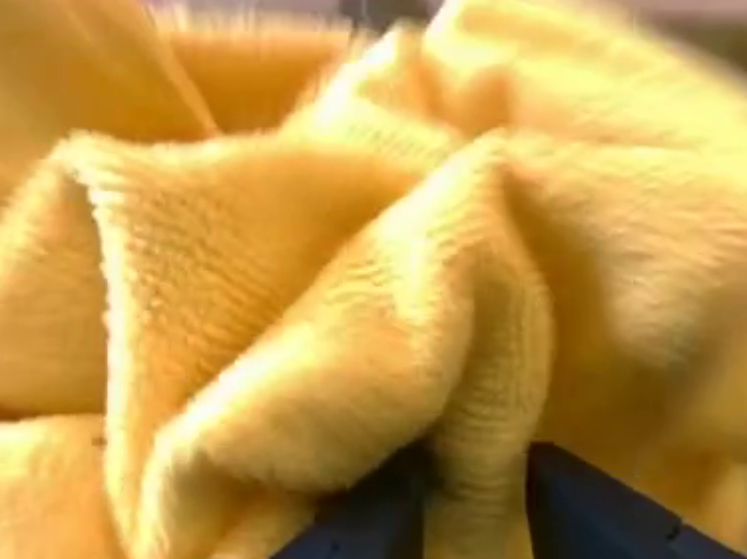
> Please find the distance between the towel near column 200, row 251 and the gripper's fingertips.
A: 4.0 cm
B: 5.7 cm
B
